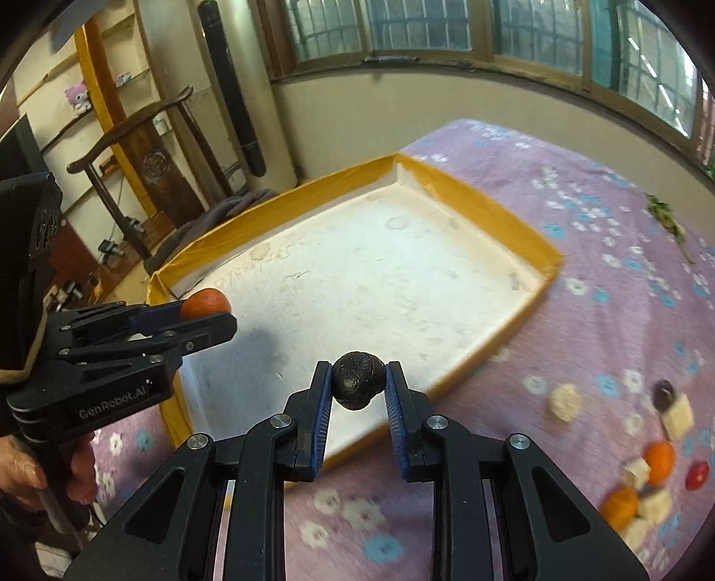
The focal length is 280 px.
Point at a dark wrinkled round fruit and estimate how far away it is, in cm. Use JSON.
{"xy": [359, 380], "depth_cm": 10.8}
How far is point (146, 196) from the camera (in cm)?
131.6
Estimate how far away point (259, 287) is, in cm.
24.2
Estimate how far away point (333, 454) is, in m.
0.119
